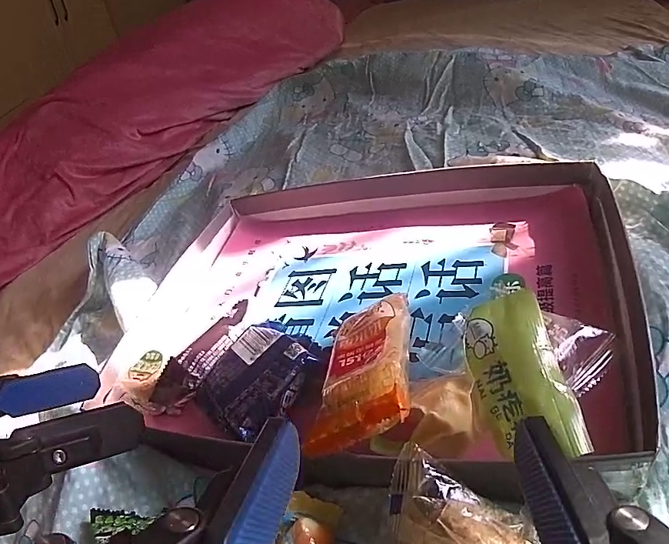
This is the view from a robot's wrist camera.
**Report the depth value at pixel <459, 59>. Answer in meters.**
about 0.569 m

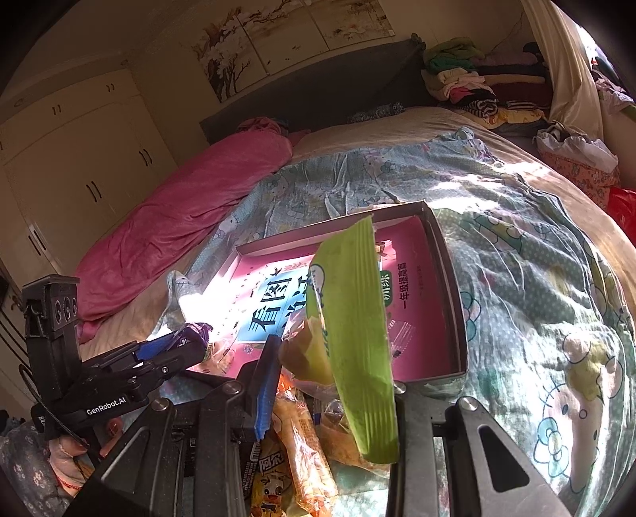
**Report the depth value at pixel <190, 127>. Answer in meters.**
about 2.024 m

